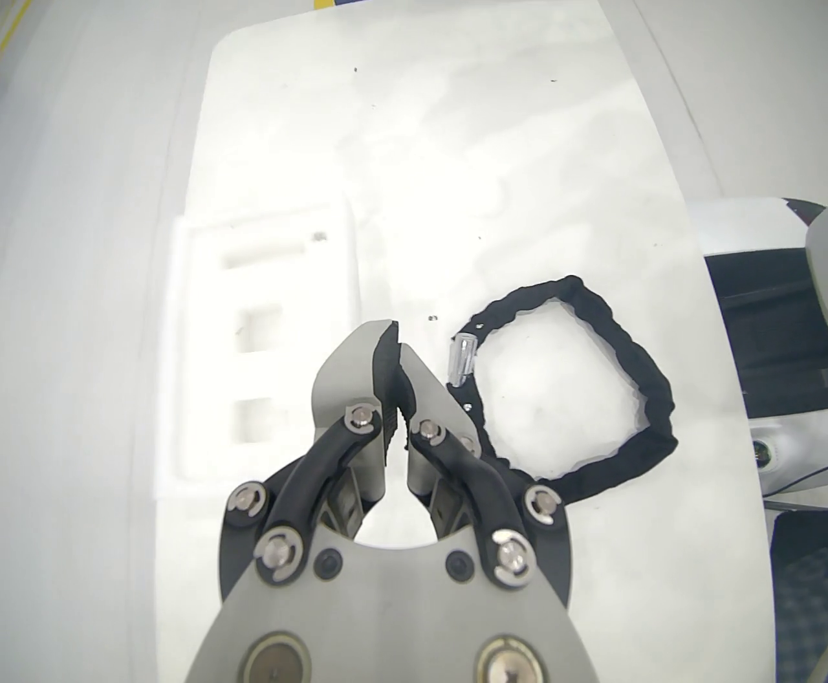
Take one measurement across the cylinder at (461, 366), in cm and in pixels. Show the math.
Actual size ~ 4.8 cm
Endpoints: (460, 386), (465, 332)
Apparent size = sqrt((465 - 460)**2 + (386 - 332)**2) = 54 px
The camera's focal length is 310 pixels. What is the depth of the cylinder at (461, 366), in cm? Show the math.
Depth = focal length * actual size / apparent size = 310 * 4.8 / 54 = 27.6 cm
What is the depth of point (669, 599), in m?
0.239
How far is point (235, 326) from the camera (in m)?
0.313
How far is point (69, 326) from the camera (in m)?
1.067
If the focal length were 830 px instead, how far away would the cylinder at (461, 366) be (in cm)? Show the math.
Depth = focal length * actual size / apparent size = 830 * 4.8 / 54 = 73.8 cm
